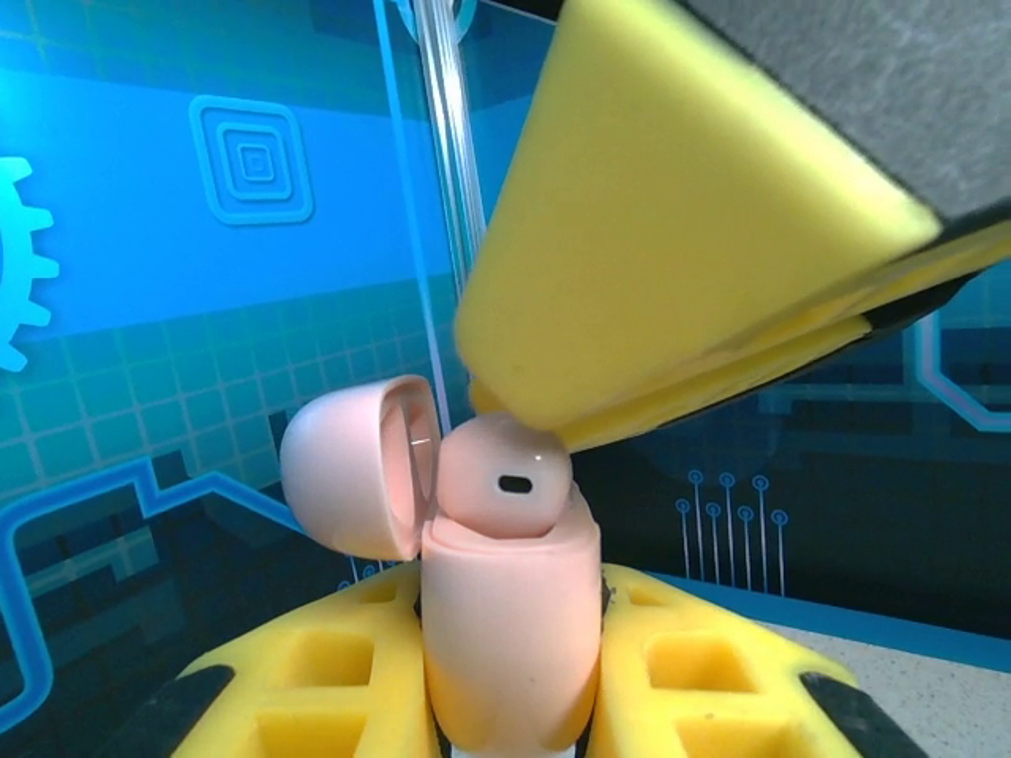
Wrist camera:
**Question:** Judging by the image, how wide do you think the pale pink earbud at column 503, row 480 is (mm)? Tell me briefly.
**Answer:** Just about 15 millimeters.

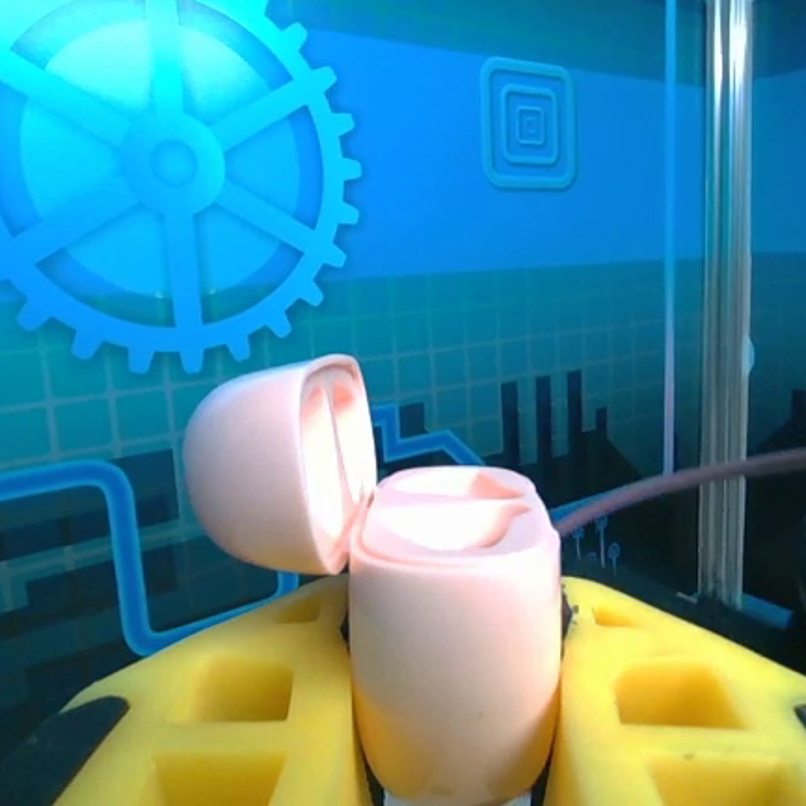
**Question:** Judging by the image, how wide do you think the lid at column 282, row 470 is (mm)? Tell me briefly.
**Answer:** Just about 23 millimeters.

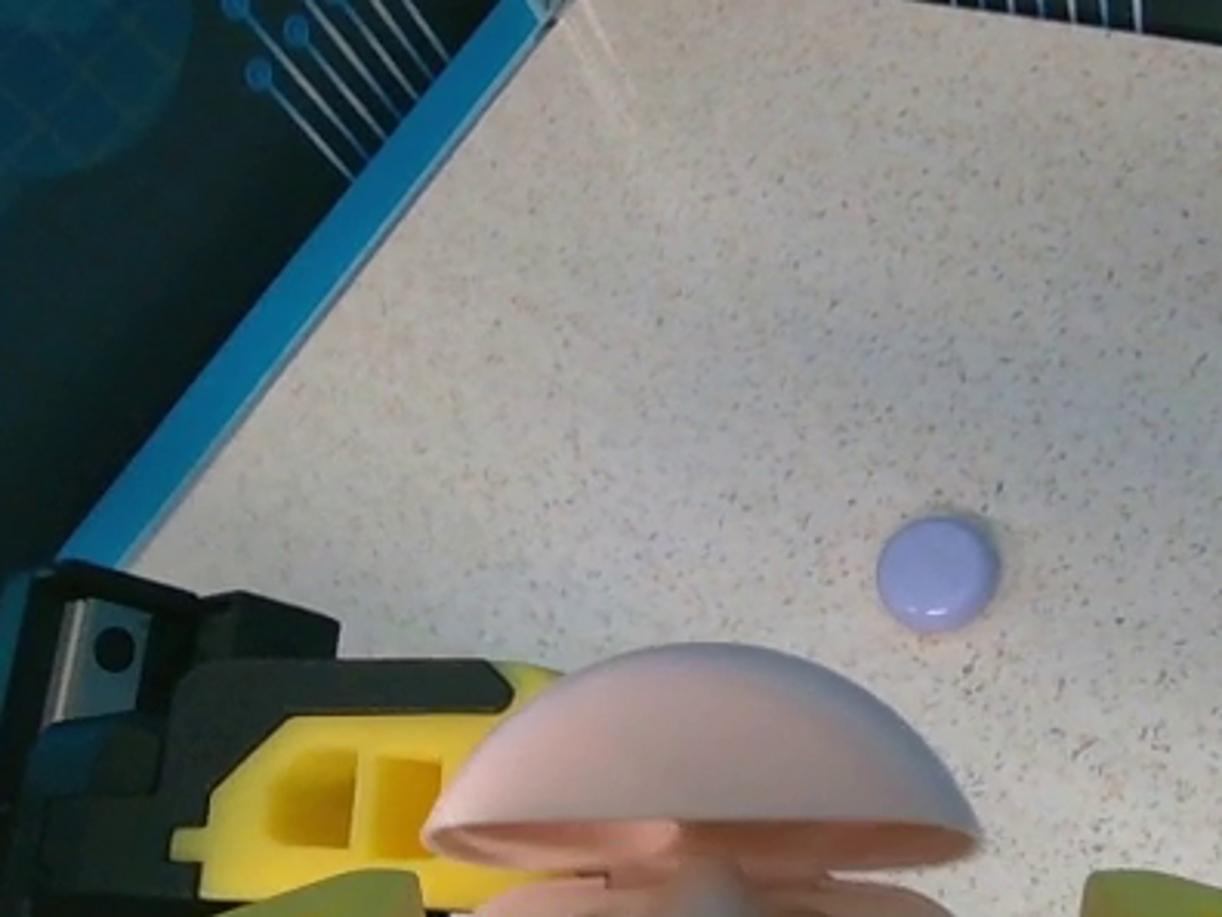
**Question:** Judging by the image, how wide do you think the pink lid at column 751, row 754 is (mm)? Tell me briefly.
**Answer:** Just about 18 millimeters.

